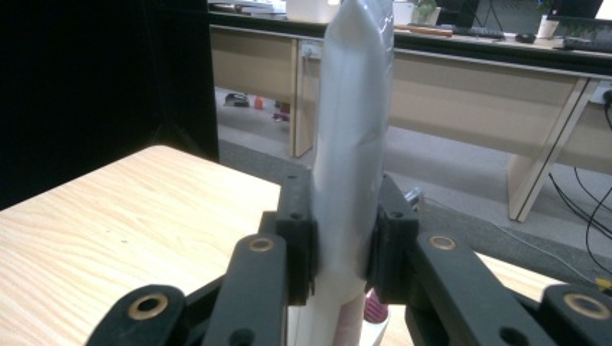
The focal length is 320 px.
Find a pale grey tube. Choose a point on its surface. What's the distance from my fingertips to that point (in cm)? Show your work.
Where the fingertips would meet: at (330, 191), depth ≈ 11.2 cm
Pale grey tube: at (351, 130), depth ≈ 6.9 cm
Forward = object depth − fingertip depth = 6.9 − 11.2 = -4.3 cm
Right of the fingertips ≈ 0.1 cm
Down from the fingertips ≈ -1.6 cm
Total distance = √(forward² + right² + down²) = √((-4.3)² + 0.1² + (-1.6)²) = 4.6 cm
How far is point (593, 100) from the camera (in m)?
1.136
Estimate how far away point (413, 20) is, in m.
1.691
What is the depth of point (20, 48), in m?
0.992
